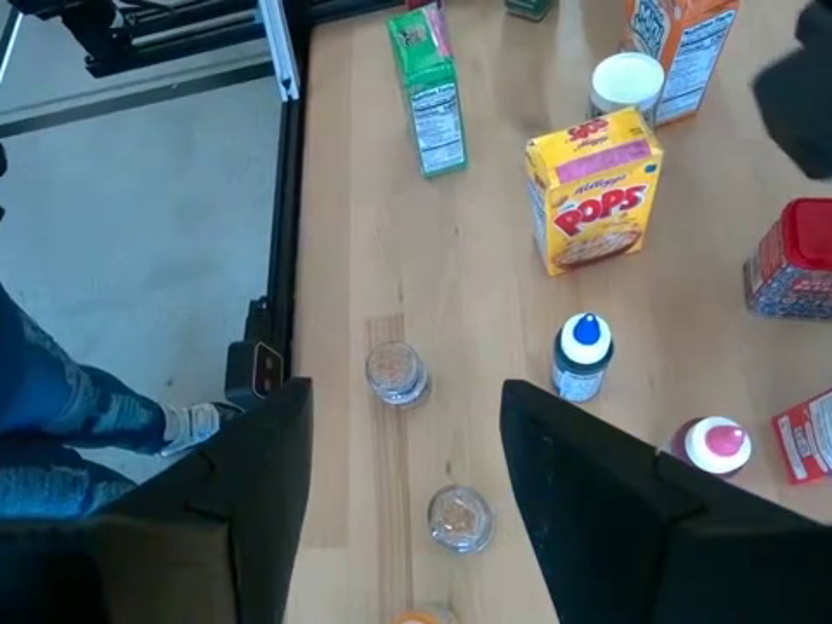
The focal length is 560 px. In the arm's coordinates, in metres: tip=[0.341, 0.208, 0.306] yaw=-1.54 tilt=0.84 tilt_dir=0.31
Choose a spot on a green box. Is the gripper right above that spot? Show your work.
Green box: pixel (427, 87)
Where the gripper would land: (511, 523)
Offset right in the image ~ -0.021 m
Offset up in the image ~ 0.296 m
Image right, in the arm's axes = (cos(yaw), sin(yaw)) = (cos(-1.54), sin(-1.54)) = (0.031, -1.000)
Image up, in the arm's axes = (-sin(yaw), cos(yaw)) = (1.000, 0.031)
Move = offset right * image right + offset up * image up = -0.021 * (0.031, -1.000) + 0.296 * (1.000, 0.031) = (0.295, 0.030) m
Goal = tip + move = (0.341, 0.208) + (0.295, 0.030) = (0.636, 0.238) m
Distance to move = sqrt(0.295**2 + 0.030**2) = 0.297 m
Lined up (within 0.02 m)? 0.297 >= 0.02, so no
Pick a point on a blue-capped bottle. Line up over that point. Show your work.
Blue-capped bottle: pixel (583, 354)
Where the gripper would land: (511, 523)
Offset right in the image ~ 0.056 m
Offset up in the image ~ 0.084 m
Image right, in the arm's axes = (cos(yaw), sin(yaw)) = (cos(-1.54), sin(-1.54)) = (0.031, -1.000)
Image up, in the arm's axes = (-sin(yaw), cos(yaw)) = (1.000, 0.031)
Move = offset right * image right + offset up * image up = 0.056 * (0.031, -1.000) + 0.084 * (1.000, 0.031) = (0.086, -0.053) m
Goal = tip + move = (0.341, 0.208) + (0.086, -0.053) = (0.427, 0.155) m
Distance to move = sqrt(0.086**2 + (-0.053)**2) = 0.101 m
Already lined up (within 0.02 m)? 0.101 >= 0.02, so no
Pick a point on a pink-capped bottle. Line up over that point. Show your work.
Pink-capped bottle: pixel (711, 446)
Where the gripper would land: (511, 523)
Offset right in the image ~ 0.110 m
Offset up in the image ~ 0.028 m
Image right, in the arm's axes = (cos(yaw), sin(yaw)) = (cos(-1.54), sin(-1.54)) = (0.031, -1.000)
Image up, in the arm's axes = (-sin(yaw), cos(yaw)) = (1.000, 0.031)
Move = offset right * image right + offset up * image up = 0.110 * (0.031, -1.000) + 0.028 * (1.000, 0.031) = (0.031, -0.109) m
Goal = tip + move = (0.341, 0.208) + (0.031, -0.109) = (0.372, 0.099) m
Distance to move = sqrt(0.031**2 + (-0.109)**2) = 0.113 m
Already lined up (within 0.02 m)? 0.113 >= 0.02, so no
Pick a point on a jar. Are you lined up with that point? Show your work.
Jar: pixel (831, 260)
Where the gripper would land: (511, 523)
Offset right in the image ~ 0.200 m
Offset up in the image ~ 0.132 m
Image right, in the arm's axes = (cos(yaw), sin(yaw)) = (cos(-1.54), sin(-1.54)) = (0.031, -1.000)
Image up, in the arm's axes = (-sin(yaw), cos(yaw)) = (1.000, 0.031)
Move = offset right * image right + offset up * image up = 0.200 * (0.031, -1.000) + 0.132 * (1.000, 0.031) = (0.138, -0.196) m
Goal = tip + move = (0.341, 0.208) + (0.138, -0.196) = (0.479, 0.012) m
Distance to move = sqrt(0.138**2 + (-0.196)**2) = 0.240 m
Lined up (within 0.02 m)? 0.240 >= 0.02, so no
